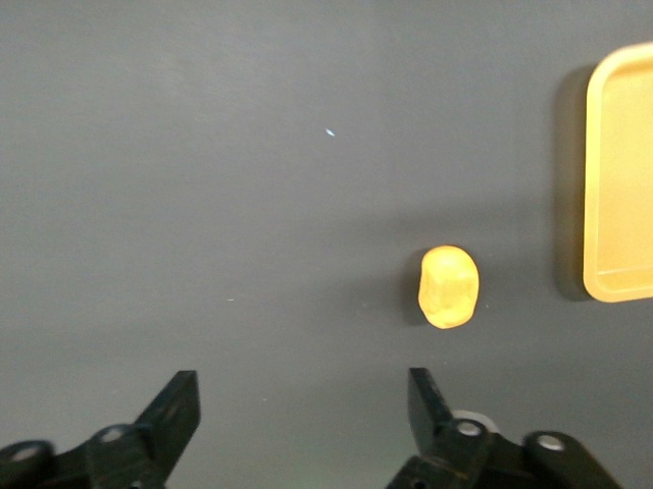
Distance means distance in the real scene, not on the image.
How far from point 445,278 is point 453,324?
5.6 centimetres

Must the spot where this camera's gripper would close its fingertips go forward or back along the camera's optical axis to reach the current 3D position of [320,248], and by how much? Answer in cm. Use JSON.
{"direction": "forward", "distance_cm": 28.5}

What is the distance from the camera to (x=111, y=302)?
1.538 feet

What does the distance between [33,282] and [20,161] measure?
141mm

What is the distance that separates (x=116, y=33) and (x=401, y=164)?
1.033ft

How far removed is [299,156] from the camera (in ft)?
1.379

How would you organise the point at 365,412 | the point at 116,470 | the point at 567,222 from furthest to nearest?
1. the point at 365,412
2. the point at 567,222
3. the point at 116,470

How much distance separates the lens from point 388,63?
394 mm

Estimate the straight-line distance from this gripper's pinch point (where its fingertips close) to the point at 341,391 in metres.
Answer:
0.358

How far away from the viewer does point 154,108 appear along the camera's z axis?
0.407 m

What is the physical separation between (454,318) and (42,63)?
1.635 ft

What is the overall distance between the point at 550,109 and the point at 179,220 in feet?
1.356

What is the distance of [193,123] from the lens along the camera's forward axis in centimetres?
41.1

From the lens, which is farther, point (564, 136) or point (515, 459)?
point (564, 136)

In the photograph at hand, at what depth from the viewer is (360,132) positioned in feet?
1.357

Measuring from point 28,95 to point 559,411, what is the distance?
0.720 metres

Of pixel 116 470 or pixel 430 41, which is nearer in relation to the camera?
pixel 116 470

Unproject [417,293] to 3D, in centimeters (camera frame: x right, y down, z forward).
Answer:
(10.3, 5.3, 46.4)

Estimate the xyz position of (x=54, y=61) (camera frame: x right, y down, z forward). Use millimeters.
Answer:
(-277, -189, 395)

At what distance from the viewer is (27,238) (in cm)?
44.7

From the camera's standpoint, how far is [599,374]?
1.616 ft

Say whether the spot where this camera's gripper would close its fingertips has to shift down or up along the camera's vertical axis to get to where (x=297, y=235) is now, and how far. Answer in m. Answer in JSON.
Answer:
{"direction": "up", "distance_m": 0.077}

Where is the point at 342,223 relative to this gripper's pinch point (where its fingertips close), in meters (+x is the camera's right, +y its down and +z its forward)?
(0.024, -0.090, 0.277)

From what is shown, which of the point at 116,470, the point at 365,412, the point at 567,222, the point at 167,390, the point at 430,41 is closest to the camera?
the point at 116,470

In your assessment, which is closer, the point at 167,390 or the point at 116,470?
the point at 116,470

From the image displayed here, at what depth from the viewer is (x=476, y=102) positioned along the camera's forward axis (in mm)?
404

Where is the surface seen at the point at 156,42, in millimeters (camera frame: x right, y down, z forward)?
(-172, -206, 390)
